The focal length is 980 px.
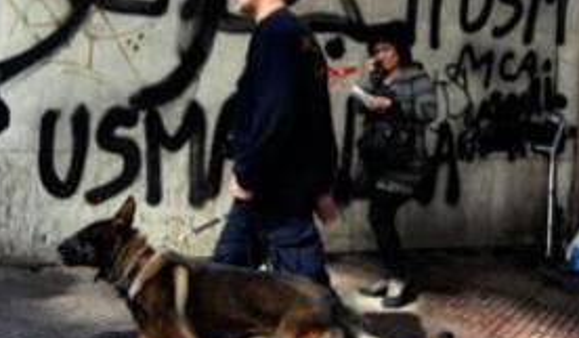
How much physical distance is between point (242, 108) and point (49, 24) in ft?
8.20

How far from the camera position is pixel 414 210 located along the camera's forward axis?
772 cm

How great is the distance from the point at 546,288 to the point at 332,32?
2344mm

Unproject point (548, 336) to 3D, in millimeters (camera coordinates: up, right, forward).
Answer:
(-963, 1484, 5714)

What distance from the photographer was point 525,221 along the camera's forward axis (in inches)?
327

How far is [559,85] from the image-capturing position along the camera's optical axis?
8.37m

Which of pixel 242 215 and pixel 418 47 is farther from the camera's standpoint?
pixel 418 47

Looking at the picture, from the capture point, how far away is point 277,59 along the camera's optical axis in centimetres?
381

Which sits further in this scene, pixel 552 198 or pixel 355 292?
pixel 552 198

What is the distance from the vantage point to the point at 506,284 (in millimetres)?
6957

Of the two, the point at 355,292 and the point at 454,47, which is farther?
the point at 454,47

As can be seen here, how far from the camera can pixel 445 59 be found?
7.74 meters

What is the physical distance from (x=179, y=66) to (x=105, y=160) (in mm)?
799

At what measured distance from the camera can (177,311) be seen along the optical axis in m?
3.65

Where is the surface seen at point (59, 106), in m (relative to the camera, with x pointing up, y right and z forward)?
(0.39, -1.44, 6.10)

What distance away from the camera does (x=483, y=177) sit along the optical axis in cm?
806

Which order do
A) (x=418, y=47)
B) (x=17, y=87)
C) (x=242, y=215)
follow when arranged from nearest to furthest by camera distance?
(x=242, y=215)
(x=17, y=87)
(x=418, y=47)

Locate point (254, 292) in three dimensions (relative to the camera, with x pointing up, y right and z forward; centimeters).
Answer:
(-45, -13, 362)

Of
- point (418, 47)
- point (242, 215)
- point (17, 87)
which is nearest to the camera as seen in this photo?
point (242, 215)

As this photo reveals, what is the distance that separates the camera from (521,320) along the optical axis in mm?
6039

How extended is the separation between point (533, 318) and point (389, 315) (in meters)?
0.98

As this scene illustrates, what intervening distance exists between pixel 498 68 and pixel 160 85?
3.02 metres

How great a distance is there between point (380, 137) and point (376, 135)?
0.03 metres
